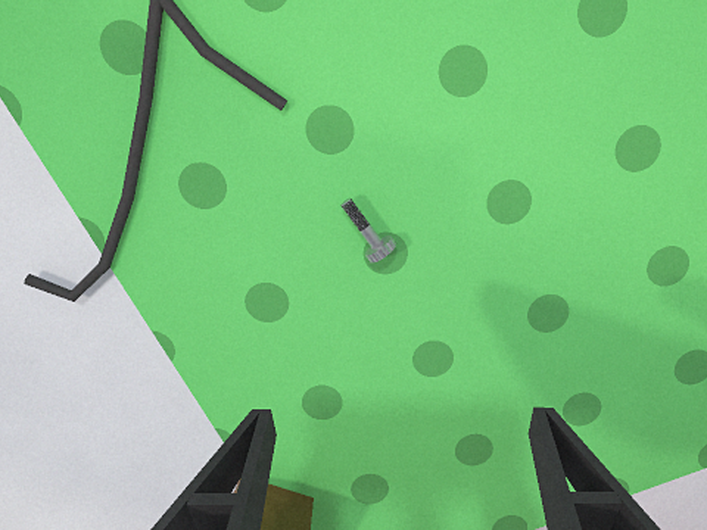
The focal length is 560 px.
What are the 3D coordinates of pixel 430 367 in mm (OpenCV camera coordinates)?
(26, 34, 185)

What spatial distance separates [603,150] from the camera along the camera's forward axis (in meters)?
0.160

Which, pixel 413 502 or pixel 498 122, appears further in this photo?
pixel 413 502

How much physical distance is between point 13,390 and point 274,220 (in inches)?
4.16

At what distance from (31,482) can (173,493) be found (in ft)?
0.158

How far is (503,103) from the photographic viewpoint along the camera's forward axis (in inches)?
6.14

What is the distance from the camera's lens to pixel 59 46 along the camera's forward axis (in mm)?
153

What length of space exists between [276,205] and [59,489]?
13.2 cm

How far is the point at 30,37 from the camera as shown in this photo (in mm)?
152

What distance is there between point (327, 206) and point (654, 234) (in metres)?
0.101

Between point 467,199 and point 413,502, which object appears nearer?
point 467,199

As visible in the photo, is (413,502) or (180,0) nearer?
(180,0)

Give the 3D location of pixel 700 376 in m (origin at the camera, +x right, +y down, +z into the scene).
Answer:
(0.120, 0.038, 0.186)

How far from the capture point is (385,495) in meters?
0.204

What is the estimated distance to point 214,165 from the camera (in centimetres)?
16.3

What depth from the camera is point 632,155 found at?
0.160 m

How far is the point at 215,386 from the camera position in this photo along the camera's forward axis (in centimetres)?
18.8
